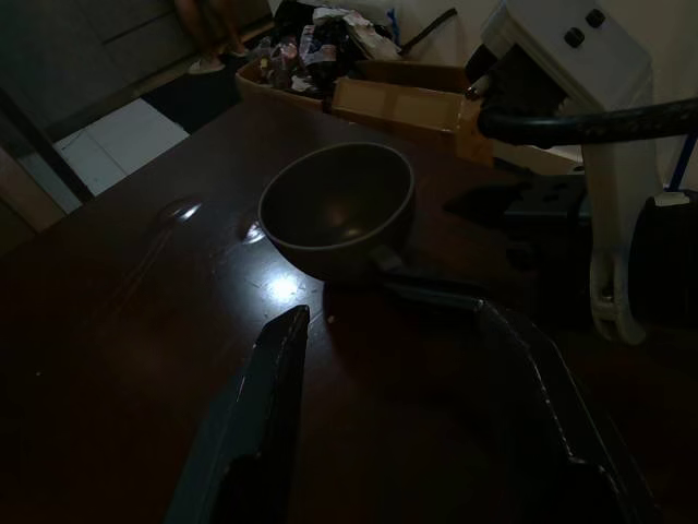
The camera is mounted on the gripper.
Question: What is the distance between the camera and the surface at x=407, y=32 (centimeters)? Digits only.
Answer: 131.3

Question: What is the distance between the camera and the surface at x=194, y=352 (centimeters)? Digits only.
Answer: 29.2

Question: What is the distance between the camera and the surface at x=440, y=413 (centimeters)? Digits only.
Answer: 22.4

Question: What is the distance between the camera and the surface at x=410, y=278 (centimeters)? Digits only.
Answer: 23.7

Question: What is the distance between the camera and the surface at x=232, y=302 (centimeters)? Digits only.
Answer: 31.6

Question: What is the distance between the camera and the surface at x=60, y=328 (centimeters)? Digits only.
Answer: 34.1

